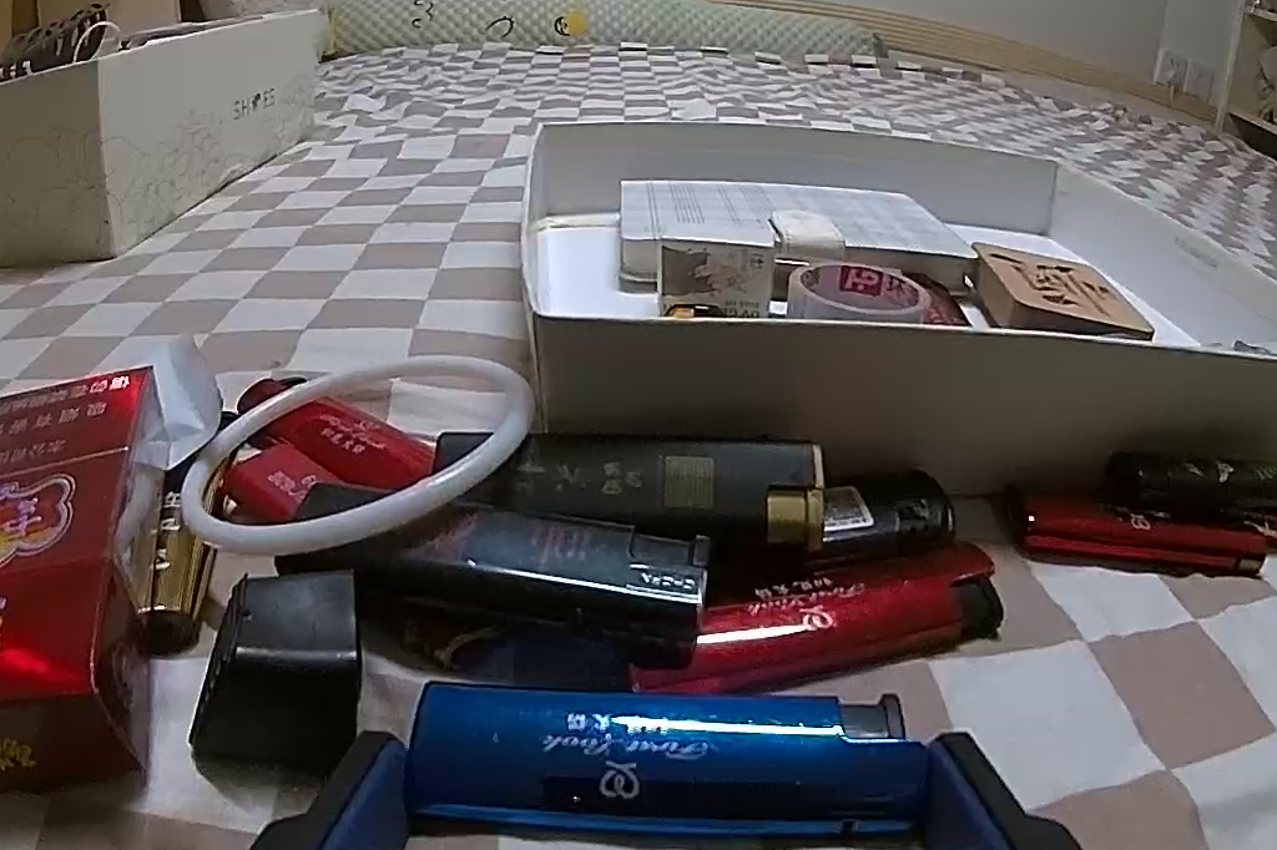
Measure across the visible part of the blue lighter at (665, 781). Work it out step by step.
True size ≈ 2.2 cm
Opposite edges: (663, 842), (668, 696)
Size in pixels = sqrt((668 - 663)^2 + (842 - 696)^2) = 146 px
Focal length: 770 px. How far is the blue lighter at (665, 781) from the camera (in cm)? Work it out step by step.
Depth = focal length * true size / size in pixels = 770 * 2.2 / 146 = 11.6 cm
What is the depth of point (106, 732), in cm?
9.0
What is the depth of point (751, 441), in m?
0.16
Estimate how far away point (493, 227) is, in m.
0.35
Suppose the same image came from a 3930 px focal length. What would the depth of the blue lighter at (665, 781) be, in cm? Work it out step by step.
Depth = focal length * true size / size in pixels = 3930 * 2.2 / 146 = 59.2 cm
